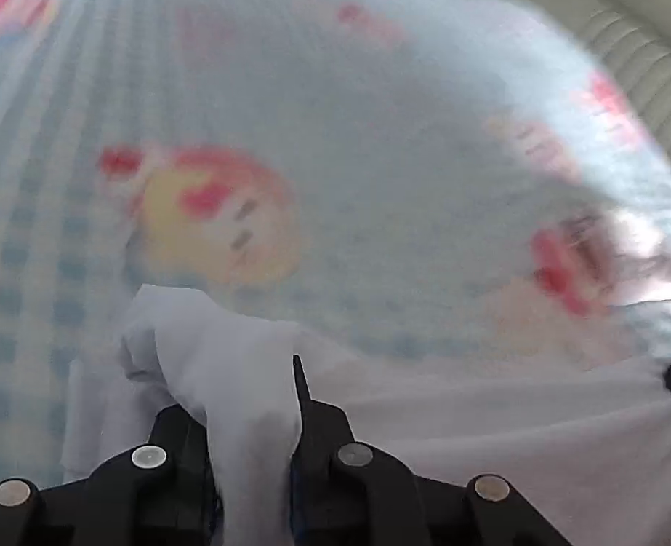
[request] i need the depth for the surface at (446, 520)
Round it.
[reply] about 7 centimeters
[request] Quick check: how far is the surface at (446, 520) from the surface at (520, 408)? Round it.
[reply] about 18 centimeters
[request] Need the closer of the surface at (46, 461) and the surface at (520, 408) to the camera.
[reply] the surface at (46, 461)
[request] What's the 3D distance the surface at (569, 231) to the surface at (22, 234)? Round it.
[reply] about 52 centimeters
[request] Can you tell me which is farther away, the surface at (22, 234) or the surface at (364, 268)?
[reply] the surface at (364, 268)
